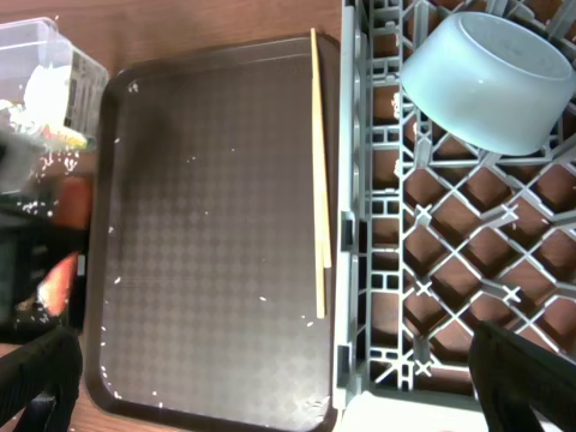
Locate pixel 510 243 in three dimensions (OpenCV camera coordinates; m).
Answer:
(0.183, 0.022, 0.326)

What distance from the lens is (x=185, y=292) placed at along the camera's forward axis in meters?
0.42

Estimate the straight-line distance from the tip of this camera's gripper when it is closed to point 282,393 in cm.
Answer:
31.7

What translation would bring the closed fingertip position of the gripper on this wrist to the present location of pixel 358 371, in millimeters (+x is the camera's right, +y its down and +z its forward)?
(62, 95, 233)

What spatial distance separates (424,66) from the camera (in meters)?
0.27

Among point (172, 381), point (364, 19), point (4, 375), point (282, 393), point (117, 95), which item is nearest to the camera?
point (4, 375)

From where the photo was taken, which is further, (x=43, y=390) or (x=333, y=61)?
(x=333, y=61)

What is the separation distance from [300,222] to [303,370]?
0.14m

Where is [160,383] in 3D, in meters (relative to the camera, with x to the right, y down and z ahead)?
(-0.140, 0.183, 0.420)

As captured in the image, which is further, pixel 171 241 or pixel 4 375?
pixel 171 241

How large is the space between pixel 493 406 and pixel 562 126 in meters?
0.31

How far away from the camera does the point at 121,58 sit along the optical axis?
486 millimetres

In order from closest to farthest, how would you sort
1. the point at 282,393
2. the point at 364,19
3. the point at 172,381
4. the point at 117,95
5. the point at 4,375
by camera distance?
the point at 4,375 → the point at 364,19 → the point at 282,393 → the point at 172,381 → the point at 117,95

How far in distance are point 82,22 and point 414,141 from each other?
468mm

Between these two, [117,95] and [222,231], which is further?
[117,95]

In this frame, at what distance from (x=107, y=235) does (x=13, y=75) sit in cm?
28.6

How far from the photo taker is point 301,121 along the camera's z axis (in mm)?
402

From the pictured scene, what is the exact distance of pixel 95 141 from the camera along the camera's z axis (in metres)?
0.47

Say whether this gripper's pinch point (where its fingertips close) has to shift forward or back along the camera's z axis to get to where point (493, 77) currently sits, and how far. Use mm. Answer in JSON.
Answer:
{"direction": "forward", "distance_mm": 149}

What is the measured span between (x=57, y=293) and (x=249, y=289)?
21.9cm

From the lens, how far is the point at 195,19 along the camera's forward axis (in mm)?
459

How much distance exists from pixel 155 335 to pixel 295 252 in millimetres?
186

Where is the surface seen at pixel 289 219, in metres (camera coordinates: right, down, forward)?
(0.002, 0.003, 0.395)

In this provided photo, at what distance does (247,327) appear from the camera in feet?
1.30

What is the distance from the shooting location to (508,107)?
0.819 ft

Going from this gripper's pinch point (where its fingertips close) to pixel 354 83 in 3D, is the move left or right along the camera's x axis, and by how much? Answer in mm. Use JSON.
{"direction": "right", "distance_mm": 56}

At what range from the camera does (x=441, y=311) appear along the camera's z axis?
13.60 inches
